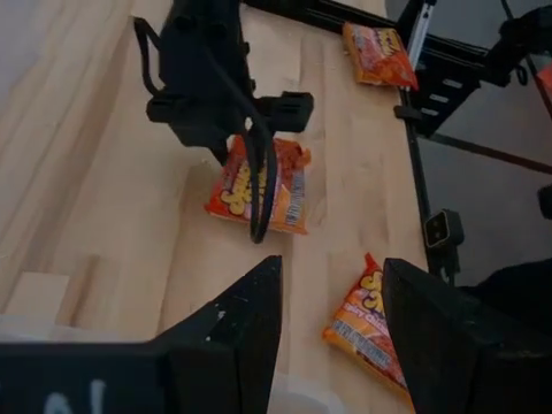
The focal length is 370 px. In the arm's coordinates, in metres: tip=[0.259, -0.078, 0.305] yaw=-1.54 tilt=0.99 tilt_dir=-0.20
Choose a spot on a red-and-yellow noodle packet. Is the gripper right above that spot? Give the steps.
Red-and-yellow noodle packet: at (229, 202)
Where the gripper would land: (206, 408)
Gap right in the picture: about -0.010 m (measured in the arm's xy plane; from this camera angle, the point appears right of the landing spot)
Gap up in the picture: about 0.207 m
Picture right, in the arm's axes = (cos(yaw), sin(yaw)) = (cos(-1.54), sin(-1.54)) = (0.031, -1.000)
Picture up, in the arm's axes = (-sin(yaw), cos(yaw)) = (1.000, 0.031)
Move = gap right * picture right + gap up * picture up = -0.010 * (0.031, -1.000) + 0.207 * (1.000, 0.031) = (0.207, 0.016) m
New position = tip + move = (0.259, -0.078) + (0.207, 0.016) = (0.466, -0.062) m
Distance to move = sqrt(0.207^2 + 0.016^2) = 0.208 m
Lined up (within 0.02 m)? 0.208 >= 0.02, so no
